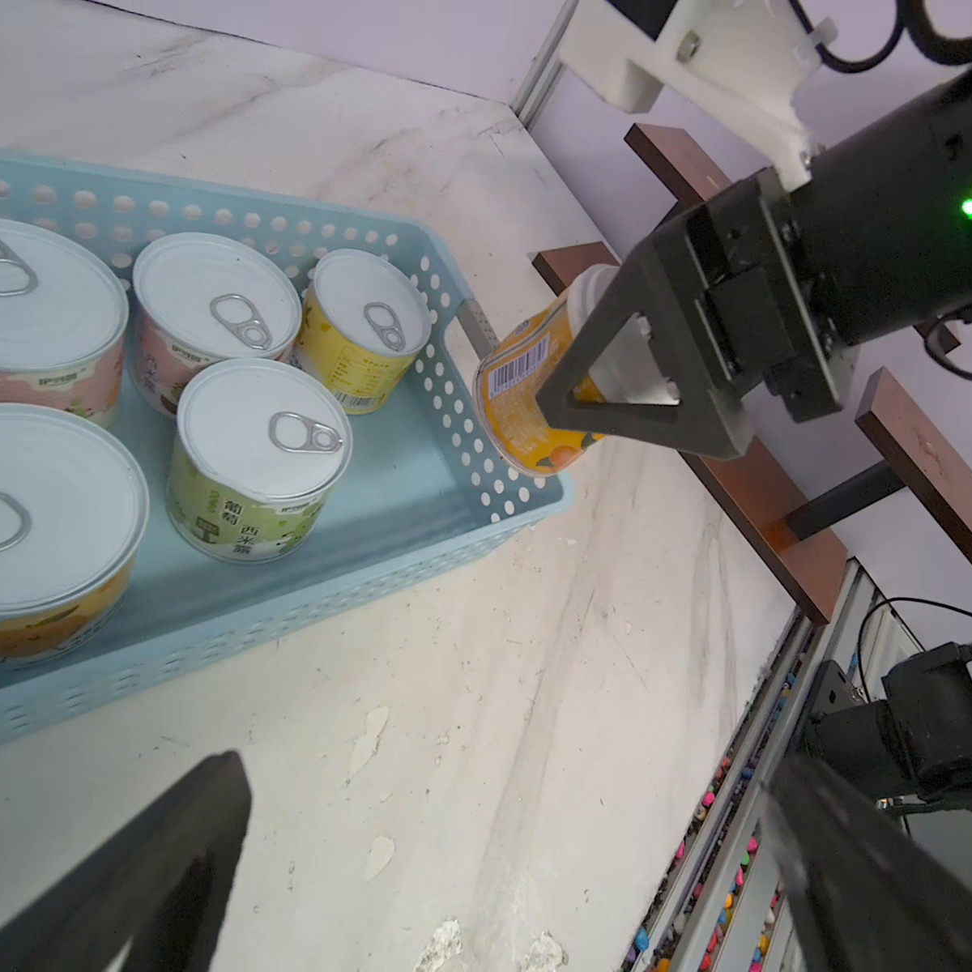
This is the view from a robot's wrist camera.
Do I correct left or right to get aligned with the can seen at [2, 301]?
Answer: Left.
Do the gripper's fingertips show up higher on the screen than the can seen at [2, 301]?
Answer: No.
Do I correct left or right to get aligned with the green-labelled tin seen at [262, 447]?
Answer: Left.
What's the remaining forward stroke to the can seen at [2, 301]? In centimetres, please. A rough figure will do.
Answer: Approximately 16 cm.
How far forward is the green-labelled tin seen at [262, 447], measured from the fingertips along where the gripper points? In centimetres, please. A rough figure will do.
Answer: Approximately 16 cm.
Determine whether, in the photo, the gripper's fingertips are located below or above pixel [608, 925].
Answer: Above.
